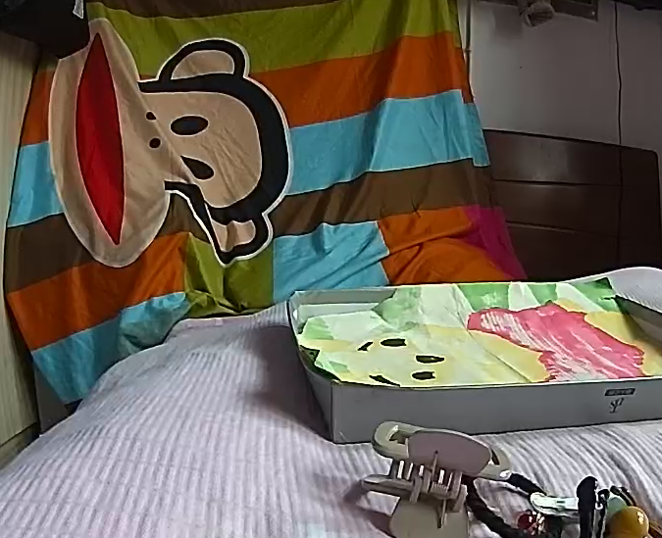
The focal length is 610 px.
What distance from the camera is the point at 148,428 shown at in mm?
274

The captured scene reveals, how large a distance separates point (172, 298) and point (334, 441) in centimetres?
108.9

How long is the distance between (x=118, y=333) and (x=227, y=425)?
112.6 centimetres

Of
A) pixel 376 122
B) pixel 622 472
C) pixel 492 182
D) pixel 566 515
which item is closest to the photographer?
pixel 566 515

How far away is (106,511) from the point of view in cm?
19.9

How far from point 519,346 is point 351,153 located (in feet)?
3.96

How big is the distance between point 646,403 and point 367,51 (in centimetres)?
157.8

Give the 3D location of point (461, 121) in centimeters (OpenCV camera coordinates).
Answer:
(37.4, -44.7, 172.4)

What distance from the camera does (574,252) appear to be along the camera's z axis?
5.937 feet

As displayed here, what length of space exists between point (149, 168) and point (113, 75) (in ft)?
0.99

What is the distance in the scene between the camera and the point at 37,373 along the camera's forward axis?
1410 millimetres

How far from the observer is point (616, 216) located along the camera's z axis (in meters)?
1.82

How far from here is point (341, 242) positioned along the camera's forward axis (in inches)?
59.18

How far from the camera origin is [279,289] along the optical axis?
1.40m

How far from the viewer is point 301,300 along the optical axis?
55.8 cm

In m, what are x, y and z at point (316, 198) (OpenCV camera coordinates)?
(-0.039, -0.188, 1.601)

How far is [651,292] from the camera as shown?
24.58 inches

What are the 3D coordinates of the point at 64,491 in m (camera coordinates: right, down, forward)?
(-0.105, 0.081, 0.207)

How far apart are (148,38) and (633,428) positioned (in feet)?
5.45

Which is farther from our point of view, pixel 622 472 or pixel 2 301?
pixel 2 301

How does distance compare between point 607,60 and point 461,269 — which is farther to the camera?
point 607,60

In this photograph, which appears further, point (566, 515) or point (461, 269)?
point (461, 269)

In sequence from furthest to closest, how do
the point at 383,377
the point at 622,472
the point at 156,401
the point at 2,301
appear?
1. the point at 2,301
2. the point at 383,377
3. the point at 156,401
4. the point at 622,472
